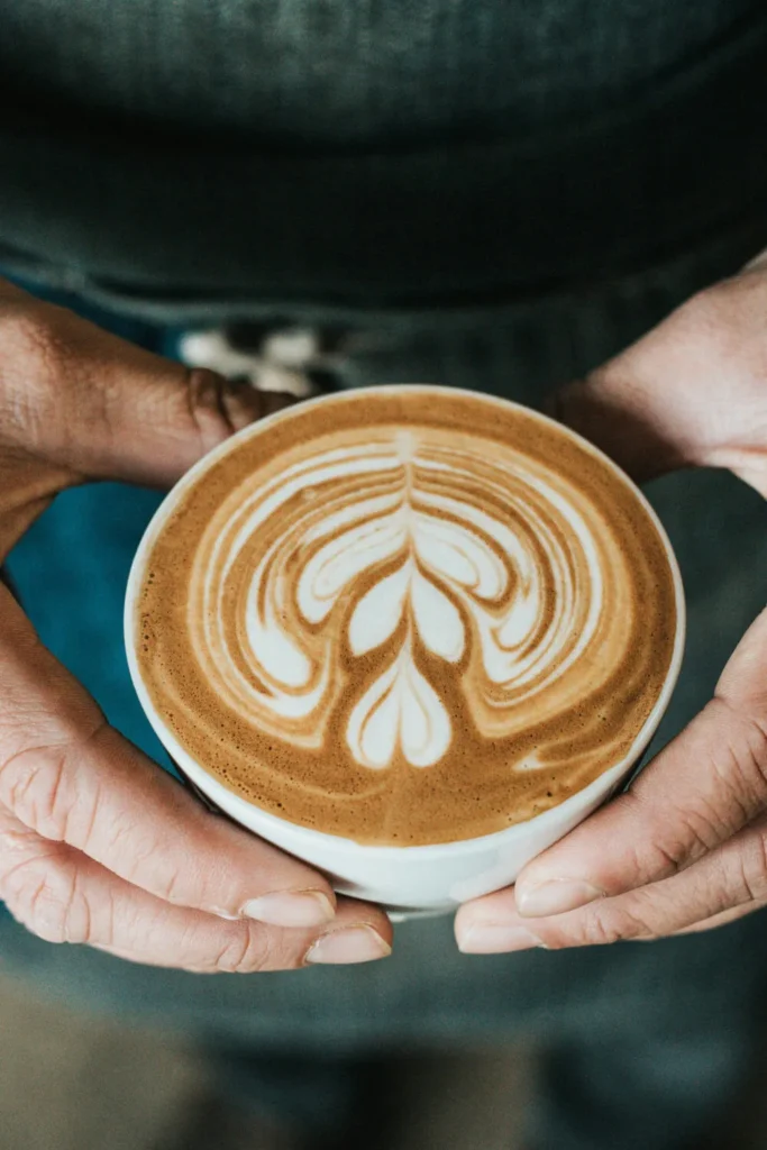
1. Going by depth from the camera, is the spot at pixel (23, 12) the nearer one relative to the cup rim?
No
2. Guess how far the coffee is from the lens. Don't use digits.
Thirty-three centimetres
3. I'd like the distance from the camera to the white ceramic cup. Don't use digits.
Thirty centimetres
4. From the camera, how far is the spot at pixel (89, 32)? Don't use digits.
Forty-one centimetres
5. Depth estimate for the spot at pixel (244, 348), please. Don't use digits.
Forty-six centimetres
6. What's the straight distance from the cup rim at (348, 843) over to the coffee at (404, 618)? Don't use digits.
Five centimetres
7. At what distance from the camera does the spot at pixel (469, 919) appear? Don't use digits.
Thirty-three centimetres
